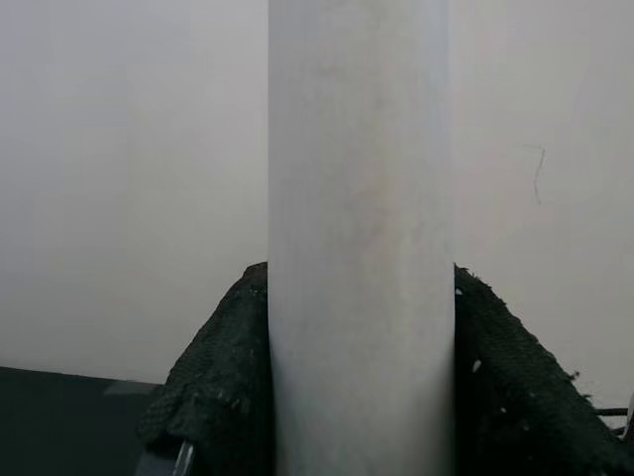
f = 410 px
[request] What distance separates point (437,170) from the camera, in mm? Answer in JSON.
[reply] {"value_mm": 64}
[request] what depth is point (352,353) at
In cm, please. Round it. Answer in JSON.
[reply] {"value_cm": 6}
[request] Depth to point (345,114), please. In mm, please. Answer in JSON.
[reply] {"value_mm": 60}
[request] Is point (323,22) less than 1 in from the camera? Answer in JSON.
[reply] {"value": false}
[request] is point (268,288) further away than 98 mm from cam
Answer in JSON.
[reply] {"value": false}
